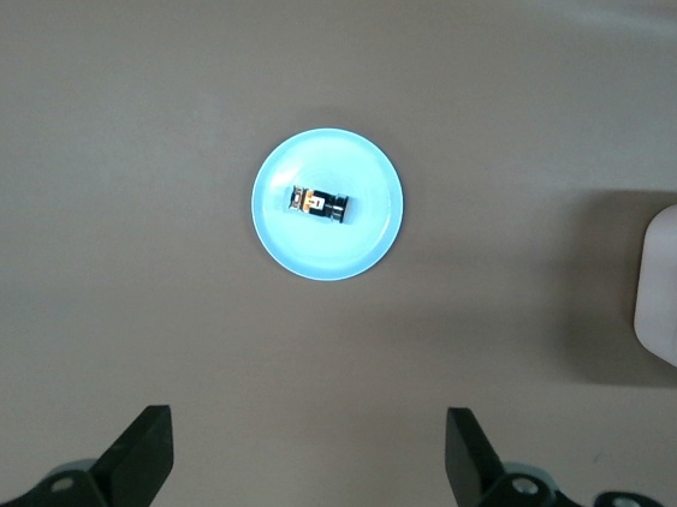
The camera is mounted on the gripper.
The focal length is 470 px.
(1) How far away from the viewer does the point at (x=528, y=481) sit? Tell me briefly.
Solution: 104mm.
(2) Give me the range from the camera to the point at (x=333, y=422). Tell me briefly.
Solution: Roughly 621mm from the viewpoint.
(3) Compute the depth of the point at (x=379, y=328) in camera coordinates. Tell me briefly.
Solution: It's 608mm away.
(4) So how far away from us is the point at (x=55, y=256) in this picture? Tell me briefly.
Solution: The depth is 597mm.
